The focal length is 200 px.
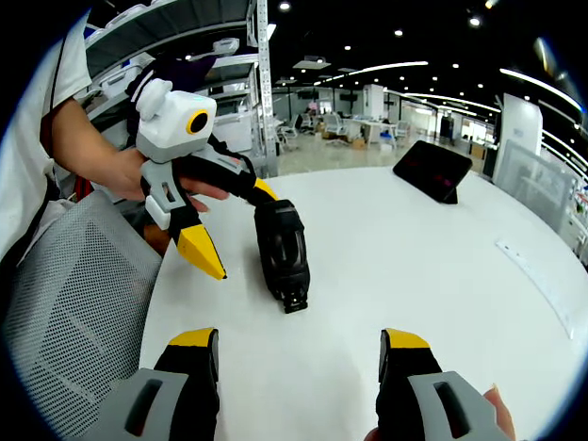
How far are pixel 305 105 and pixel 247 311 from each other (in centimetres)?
576.3

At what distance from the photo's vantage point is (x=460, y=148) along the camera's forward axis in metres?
3.660

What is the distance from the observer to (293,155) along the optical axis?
343.4 centimetres

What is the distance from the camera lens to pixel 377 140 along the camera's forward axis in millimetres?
3934

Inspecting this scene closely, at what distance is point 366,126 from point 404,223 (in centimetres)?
441.2

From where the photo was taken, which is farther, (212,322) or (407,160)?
(407,160)

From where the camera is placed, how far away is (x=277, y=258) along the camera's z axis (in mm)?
181

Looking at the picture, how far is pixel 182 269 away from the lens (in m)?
0.243

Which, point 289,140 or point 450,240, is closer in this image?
point 450,240

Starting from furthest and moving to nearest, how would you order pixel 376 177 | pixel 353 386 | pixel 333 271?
1. pixel 376 177
2. pixel 333 271
3. pixel 353 386

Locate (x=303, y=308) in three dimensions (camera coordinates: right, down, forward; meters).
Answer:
(0.010, 0.088, 0.186)

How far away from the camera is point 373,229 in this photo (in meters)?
0.294

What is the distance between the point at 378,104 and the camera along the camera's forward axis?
14.149ft

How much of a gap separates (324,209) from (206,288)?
236 millimetres

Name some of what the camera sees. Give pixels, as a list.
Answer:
- grey mesh chair (81, 284)

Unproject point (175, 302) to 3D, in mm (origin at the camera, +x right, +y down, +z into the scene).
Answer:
(-142, 96, 193)

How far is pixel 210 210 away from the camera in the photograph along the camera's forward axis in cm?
38.6

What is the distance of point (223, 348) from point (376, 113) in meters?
5.637
